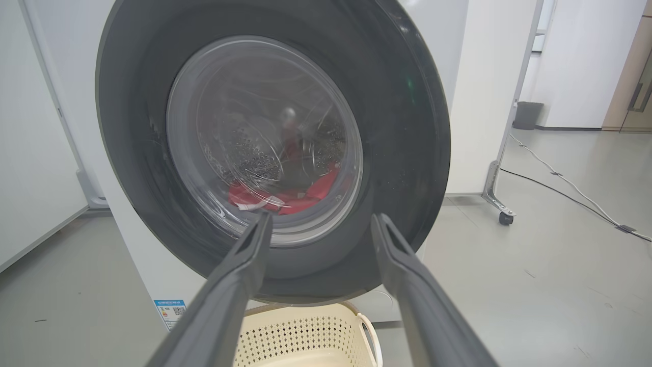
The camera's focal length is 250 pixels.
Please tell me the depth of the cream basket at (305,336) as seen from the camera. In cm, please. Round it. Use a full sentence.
The camera sees the cream basket at (305,336) at a depth of 51 cm.
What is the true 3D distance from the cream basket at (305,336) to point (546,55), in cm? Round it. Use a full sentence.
distance from the cream basket at (305,336) to point (546,55) is roughly 361 cm
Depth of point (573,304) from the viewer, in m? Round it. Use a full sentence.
Along the camera's viewing axis, point (573,304) is 0.65 m out.
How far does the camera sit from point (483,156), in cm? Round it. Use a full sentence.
In this image, the depth of point (483,156) is roughly 109 cm.
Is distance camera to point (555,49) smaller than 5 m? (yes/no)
Yes.
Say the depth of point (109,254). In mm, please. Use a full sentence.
In camera coordinates, point (109,254) has a depth of 709 mm.
